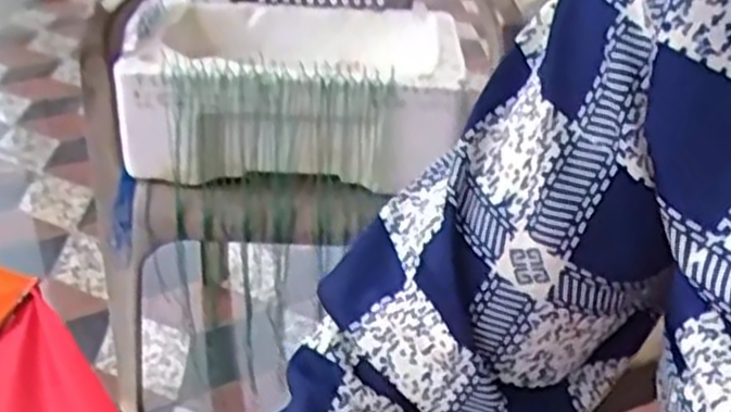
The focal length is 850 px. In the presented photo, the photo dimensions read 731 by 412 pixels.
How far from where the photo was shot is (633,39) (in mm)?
231

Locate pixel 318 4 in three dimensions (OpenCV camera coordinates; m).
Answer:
(-0.065, -0.281, 1.190)

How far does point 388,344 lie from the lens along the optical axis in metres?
0.28

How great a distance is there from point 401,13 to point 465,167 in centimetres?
88.0

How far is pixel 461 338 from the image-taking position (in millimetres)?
260

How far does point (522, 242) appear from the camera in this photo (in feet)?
0.83

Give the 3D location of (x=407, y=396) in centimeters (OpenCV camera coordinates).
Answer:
(1.4, 6.1, 27.4)

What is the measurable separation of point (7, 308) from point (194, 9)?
32.29 inches

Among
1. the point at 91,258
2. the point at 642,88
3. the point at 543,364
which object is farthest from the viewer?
the point at 91,258

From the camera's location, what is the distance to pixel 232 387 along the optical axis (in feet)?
3.79

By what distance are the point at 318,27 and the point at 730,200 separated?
96.6 cm

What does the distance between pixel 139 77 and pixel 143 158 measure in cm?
9.0

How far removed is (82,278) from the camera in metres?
1.40

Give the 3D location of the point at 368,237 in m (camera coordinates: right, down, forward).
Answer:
(0.001, 0.011, 0.301)

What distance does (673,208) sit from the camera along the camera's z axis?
20.9cm

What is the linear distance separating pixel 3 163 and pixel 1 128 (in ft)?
0.88

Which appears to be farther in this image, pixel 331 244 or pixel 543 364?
pixel 331 244

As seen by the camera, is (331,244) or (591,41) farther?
(331,244)

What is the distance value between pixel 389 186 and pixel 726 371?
28.68 inches

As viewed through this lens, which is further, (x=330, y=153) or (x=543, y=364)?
(x=330, y=153)

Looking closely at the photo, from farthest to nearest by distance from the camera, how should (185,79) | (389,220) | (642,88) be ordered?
(185,79) → (389,220) → (642,88)

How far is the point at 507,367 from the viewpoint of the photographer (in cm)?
27.1

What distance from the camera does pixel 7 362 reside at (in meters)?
0.36
